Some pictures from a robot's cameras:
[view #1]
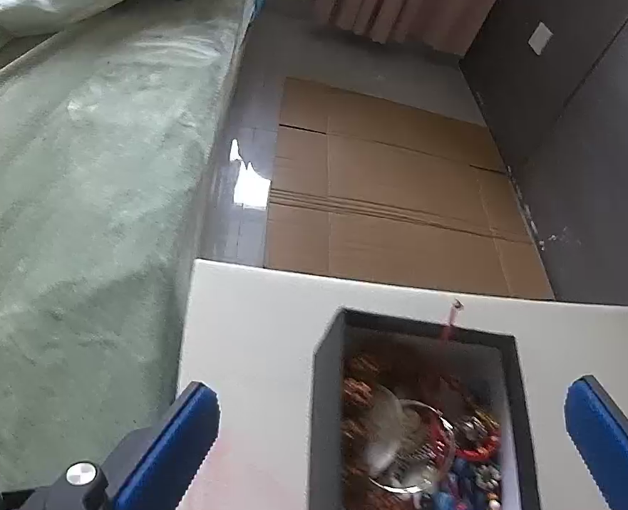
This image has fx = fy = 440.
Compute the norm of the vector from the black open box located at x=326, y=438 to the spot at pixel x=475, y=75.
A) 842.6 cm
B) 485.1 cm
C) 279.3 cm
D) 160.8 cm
D
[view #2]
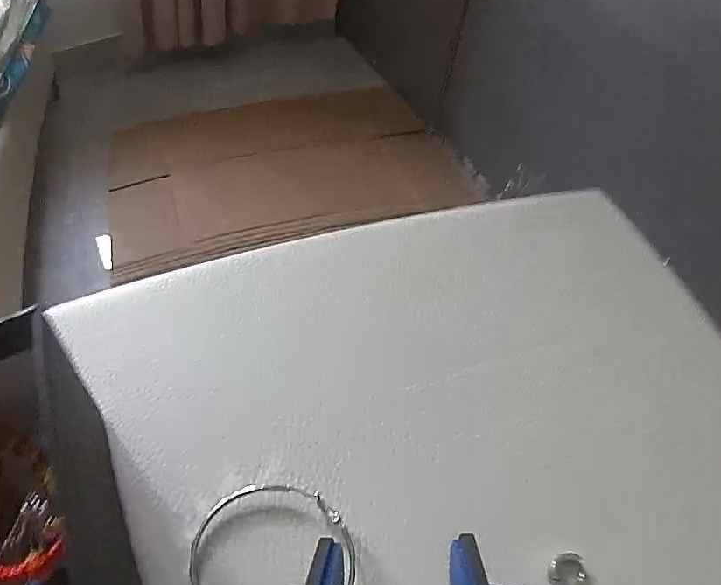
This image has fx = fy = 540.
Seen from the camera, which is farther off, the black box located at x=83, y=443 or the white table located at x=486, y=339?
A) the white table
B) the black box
A
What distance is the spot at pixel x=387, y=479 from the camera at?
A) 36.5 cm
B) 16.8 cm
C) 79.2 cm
B
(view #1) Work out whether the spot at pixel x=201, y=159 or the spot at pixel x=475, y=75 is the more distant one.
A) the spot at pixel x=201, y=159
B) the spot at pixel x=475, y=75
B
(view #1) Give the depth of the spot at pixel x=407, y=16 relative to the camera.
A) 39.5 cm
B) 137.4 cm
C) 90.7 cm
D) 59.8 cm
B
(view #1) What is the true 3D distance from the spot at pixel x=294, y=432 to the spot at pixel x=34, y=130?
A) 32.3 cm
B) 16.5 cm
A
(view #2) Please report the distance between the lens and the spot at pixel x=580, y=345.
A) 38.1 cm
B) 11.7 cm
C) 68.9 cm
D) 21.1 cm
D
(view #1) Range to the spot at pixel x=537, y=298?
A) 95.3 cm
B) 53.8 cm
A
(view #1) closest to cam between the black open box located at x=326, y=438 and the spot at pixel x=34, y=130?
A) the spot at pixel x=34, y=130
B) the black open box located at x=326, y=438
B
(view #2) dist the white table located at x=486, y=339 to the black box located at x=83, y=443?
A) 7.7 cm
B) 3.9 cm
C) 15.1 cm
C
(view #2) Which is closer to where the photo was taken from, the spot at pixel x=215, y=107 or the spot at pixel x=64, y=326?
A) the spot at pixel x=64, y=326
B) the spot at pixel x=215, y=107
A
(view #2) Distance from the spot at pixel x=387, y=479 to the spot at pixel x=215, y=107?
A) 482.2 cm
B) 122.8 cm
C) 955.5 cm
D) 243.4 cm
B
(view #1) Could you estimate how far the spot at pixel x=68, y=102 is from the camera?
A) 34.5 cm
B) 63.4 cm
A
